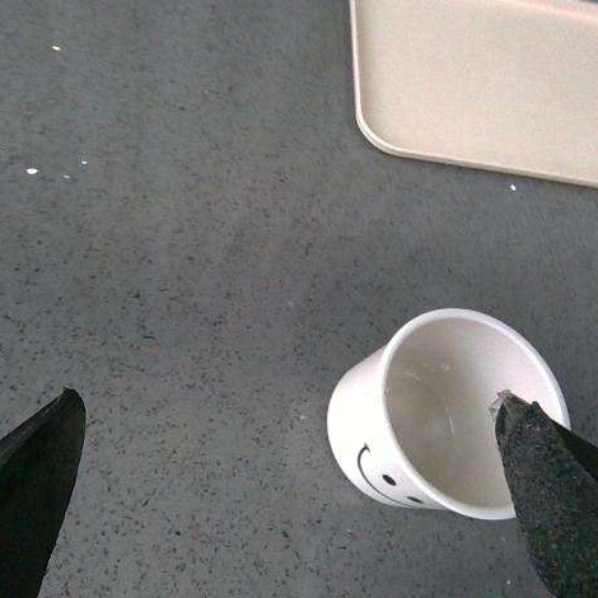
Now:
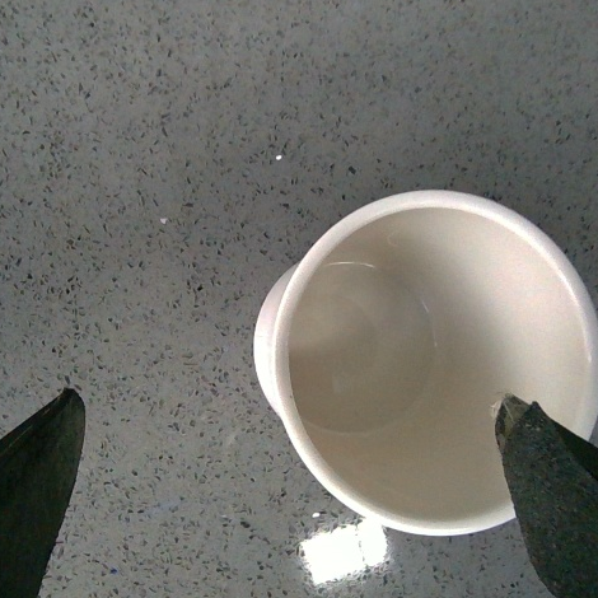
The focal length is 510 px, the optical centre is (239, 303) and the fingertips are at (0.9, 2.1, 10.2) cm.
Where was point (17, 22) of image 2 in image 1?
[239, 164]
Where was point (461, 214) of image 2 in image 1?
[479, 325]
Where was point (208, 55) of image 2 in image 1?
[345, 220]
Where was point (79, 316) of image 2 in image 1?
[217, 341]
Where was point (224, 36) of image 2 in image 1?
[357, 213]
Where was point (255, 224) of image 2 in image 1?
[348, 327]
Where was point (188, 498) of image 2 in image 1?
[250, 497]
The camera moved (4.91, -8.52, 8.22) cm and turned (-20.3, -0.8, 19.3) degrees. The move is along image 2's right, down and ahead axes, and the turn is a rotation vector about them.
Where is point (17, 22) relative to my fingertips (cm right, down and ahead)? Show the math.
Same point in image 1: (239, 164)
Lens distortion: small
Without the rotation = (239, 164) rotated by (20.3, 0.8, -19.3) degrees = (158, -49)
Disparity in x = 158 - 17 = 141 px
Pixels from centre = 158 - 239 = -81 px
Depth = (focal length * move right - pixels from centre * move ahead) / disparity = (510 * 4.91 - (-81) * 8.22) / 141 = (2504.1 - (-665.82)) / 141 = 3169.92 / 141 = 22.5 cm
Right of the camera: about -10.0 cm
Down from the camera: about -12.6 cm
Offset = (right, down, depth) - fingertips = (-10.0, -12.6, 22.5) - (0.9, 2.1, 10.2) = (-10.9, -14.7, 12.3) cm
Between the fingers? no
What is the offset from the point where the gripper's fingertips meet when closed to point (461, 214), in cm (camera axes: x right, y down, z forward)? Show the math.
Same point in image 1: (479, 325)
Lens distortion: small
Without the rotation = (479, 325) rotated by (20.3, 0.8, -19.3) degrees = (468, 50)
Disparity in y = 50 - 214 = -164 px
Pixels from centre = 50 - 303 = -253 px
Depth = (focal length * move down - pixels from centre * move ahead) / disparity = (510 * (-8.52) - (-253) * 8.22) / (-164) = (-4345.2 - (-2079.66)) / (-164) = -2265.54 / (-164) = 13.8 cm
Right of the camera = (x - centre x) * depth / focal length = (461 - 239) * 13.8 / 510 = 6.0 cm
Down from the camera = (y - centre y) * depth / focal length = (214 - 303) * 13.8 / 510 = -2.4 cm
Offset = (right, down, depth) - fingertips = (6.0, -2.4, 13.8) - (0.9, 2.1, 10.2) = (5.1, -4.5, 3.6) cm
Between the fingers? no
